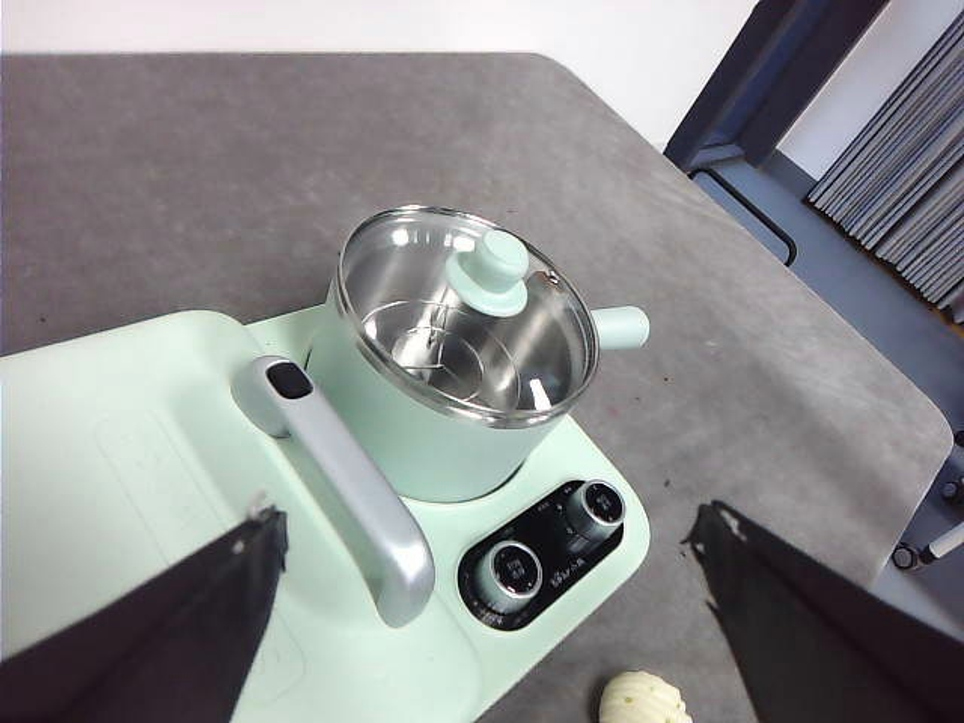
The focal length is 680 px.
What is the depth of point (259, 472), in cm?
32.9
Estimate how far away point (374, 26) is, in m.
0.818
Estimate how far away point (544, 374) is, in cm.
40.2
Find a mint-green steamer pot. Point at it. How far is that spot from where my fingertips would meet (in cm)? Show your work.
Where the fingertips would meet: at (498, 526), depth ~ 12.3 cm
Mint-green steamer pot: at (506, 347), depth ~ 41.3 cm
Forward = object depth - fingertip depth = 41.3 - 12.3 = 29.0 cm
Right of the fingertips ~ 0.7 cm
Down from the fingertips ~ -3.9 cm
Straight-line distance = sqrt(forward**2 + right**2 + down**2) = sqrt(29.0**2 + 0.7**2 + (-3.9)**2) = 29.3 cm
